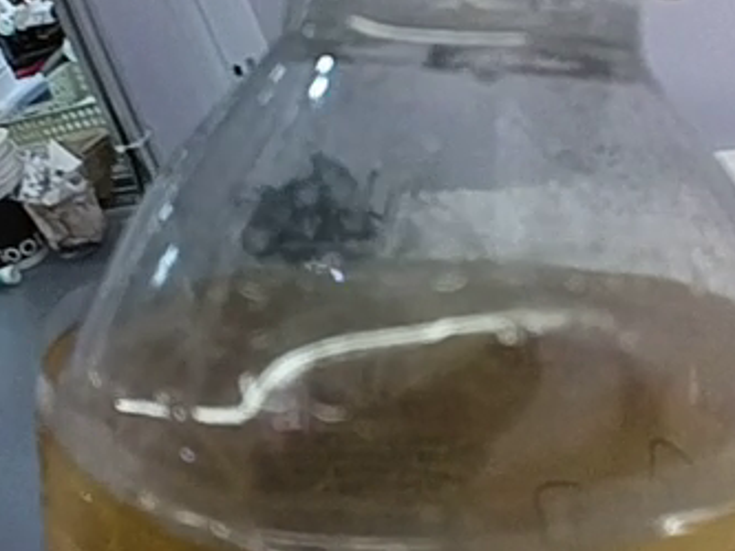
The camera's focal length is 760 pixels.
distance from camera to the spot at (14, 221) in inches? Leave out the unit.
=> 29.9
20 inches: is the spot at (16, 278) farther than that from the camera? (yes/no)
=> Yes
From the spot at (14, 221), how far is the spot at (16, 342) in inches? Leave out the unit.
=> 5.7
